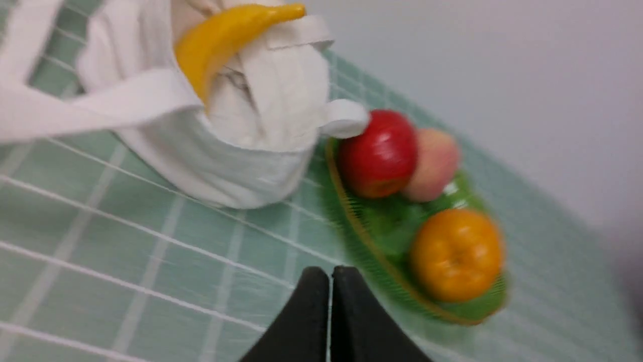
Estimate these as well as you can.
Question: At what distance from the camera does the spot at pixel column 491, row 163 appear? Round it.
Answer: 75cm

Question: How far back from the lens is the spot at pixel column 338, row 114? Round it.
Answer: 36cm

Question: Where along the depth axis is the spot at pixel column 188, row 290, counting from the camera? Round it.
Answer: 27cm

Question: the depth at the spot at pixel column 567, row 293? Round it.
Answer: 65cm

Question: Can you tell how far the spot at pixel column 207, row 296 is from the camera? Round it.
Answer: 27cm

